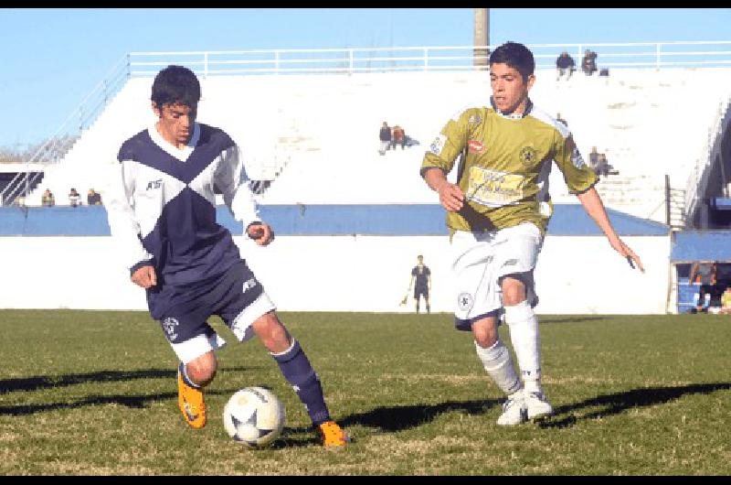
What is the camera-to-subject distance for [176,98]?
7.50m

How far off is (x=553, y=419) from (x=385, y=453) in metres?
1.98

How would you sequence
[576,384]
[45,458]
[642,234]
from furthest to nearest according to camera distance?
[642,234] > [576,384] > [45,458]

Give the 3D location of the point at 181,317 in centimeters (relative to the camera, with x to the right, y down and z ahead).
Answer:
(-115, 46, 775)

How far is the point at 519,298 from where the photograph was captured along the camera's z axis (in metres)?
8.52

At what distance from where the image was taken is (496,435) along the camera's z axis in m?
7.82

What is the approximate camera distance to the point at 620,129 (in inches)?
1750

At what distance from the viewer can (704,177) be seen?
42.3m

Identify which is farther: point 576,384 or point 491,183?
point 576,384

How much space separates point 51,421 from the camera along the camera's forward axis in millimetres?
8734

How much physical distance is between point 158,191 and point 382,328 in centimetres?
1783

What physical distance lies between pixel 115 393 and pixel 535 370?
4.05 meters

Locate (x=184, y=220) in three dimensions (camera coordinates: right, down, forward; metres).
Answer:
(-1.11, -0.13, 7.58)

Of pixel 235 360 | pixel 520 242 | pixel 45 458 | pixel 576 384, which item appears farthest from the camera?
pixel 235 360

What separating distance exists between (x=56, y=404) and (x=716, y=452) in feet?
17.5

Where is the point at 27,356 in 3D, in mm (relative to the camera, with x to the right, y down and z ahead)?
(-4354, 1467, 16031)

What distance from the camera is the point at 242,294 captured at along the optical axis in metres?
7.61

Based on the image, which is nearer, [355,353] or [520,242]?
[520,242]

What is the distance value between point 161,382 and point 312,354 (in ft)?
16.6

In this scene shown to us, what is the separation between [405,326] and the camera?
87.0 ft

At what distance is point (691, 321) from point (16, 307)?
2364cm

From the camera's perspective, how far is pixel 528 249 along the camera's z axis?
335 inches

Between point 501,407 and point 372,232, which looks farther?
point 372,232
